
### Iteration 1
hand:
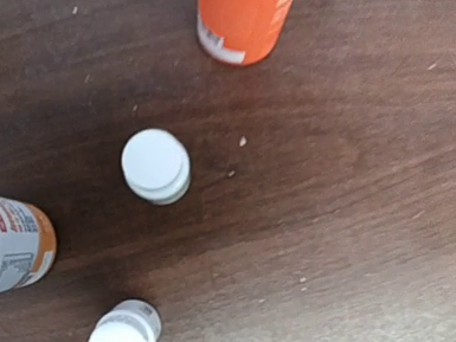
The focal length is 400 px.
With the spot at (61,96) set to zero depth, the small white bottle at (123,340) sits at -7.6 cm.
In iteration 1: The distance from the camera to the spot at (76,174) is 23.8 cm.

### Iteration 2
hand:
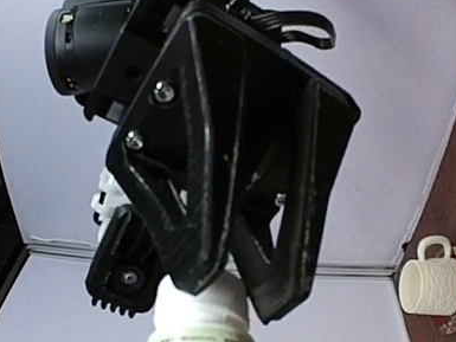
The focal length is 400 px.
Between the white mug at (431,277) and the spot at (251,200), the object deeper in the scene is the white mug at (431,277).
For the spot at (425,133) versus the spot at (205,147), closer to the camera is the spot at (205,147).
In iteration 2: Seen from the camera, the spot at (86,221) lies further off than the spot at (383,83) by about 23.5 cm.

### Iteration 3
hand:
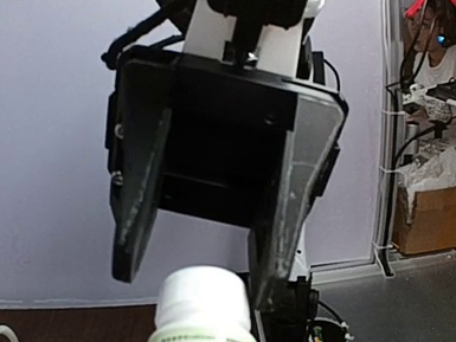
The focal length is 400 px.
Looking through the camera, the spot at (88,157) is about 71.2 cm away.
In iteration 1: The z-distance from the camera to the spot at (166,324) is 22.8 cm.
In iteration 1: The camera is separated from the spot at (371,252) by 24.5 cm.
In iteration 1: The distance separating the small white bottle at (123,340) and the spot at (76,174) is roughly 11.4 cm.
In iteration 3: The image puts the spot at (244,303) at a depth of 10.3 cm.
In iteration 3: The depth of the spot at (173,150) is 17.3 cm.
